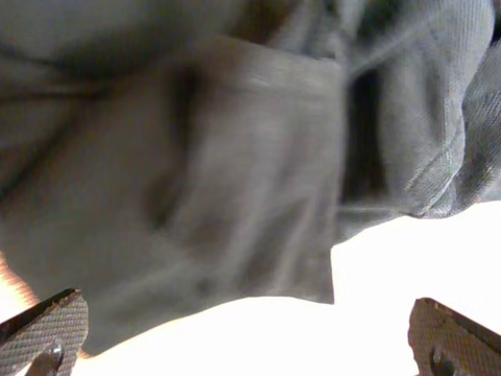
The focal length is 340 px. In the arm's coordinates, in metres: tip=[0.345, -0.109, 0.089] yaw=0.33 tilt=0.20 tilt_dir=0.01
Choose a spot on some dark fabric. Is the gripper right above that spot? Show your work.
Dark fabric: pixel (184, 139)
Spot straight below the gripper: (213, 163)
Offset right in the image: about -0.014 m
Offset up in the image: about 0.021 m
Image right, in the arm's axes = (cos(yaw), sin(yaw)) = (cos(0.33), sin(0.33)) = (0.946, 0.324)
Image up, in the arm's axes = (-sin(yaw), cos(yaw)) = (-0.324, 0.946)
Move = offset right * image right + offset up * image up = -0.014 * (0.946, 0.324) + 0.021 * (-0.324, 0.946) = (-0.020, 0.015) m
Target = tip + move = (0.345, -0.109) + (-0.020, 0.015) = (0.325, -0.094) m
Distance to move = sqrt((-0.020)^2 + 0.015^2) = 0.025 m
Lined up (within 0.02 m)? 0.025 >= 0.02, so no
